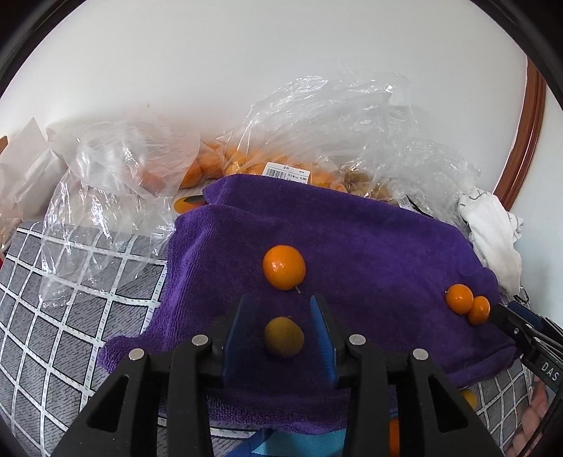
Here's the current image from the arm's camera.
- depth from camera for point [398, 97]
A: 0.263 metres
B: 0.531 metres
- A
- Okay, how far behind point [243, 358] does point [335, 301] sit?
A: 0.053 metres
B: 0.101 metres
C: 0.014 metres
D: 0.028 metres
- A
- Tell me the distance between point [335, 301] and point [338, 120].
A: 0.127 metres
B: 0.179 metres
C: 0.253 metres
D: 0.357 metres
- C
